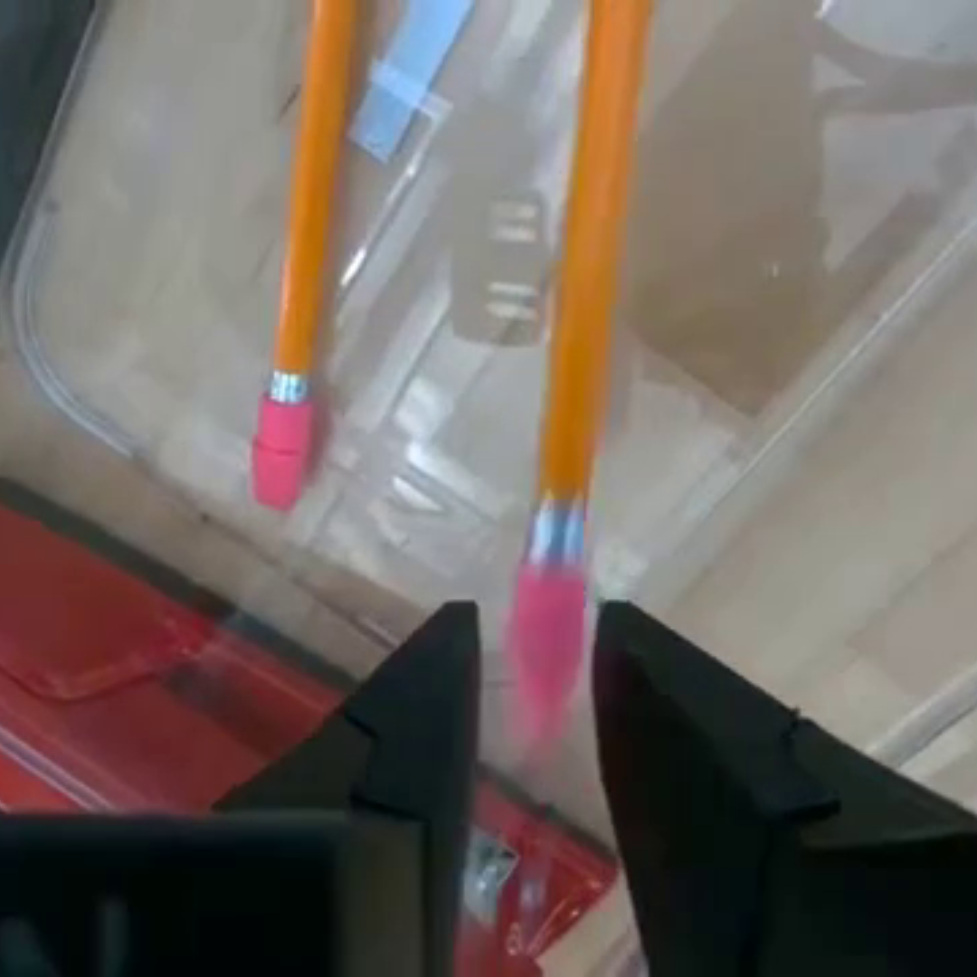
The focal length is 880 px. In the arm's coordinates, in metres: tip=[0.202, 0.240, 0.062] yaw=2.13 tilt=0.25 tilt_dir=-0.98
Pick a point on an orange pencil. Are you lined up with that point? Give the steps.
Orange pencil: at (286, 405)
Going straight down, the gripper lands at: (604, 469)
Offset right in the picture ≈ -0.062 m
Offset up in the picture ≈ 0.012 m
Picture right, in the arm's axes = (cos(yaw), sin(yaw)) = (cos(2.13), sin(2.13)) = (-0.531, 0.848)
Picture up, in the arm's axes = (-sin(yaw), cos(yaw)) = (-0.848, -0.531)
Move = offset right × picture right + offset up × picture up = -0.062 × (-0.531, 0.848) + 0.012 × (-0.848, -0.531) = (0.023, -0.059) m
Target = tip + move = (0.202, 0.240) + (0.023, -0.059) = (0.225, 0.181) m
Length of the move = √(0.023² + (-0.059)²) = 0.063 m
Lined up (within 0.02 m)? 0.063 ≥ 0.02, so no
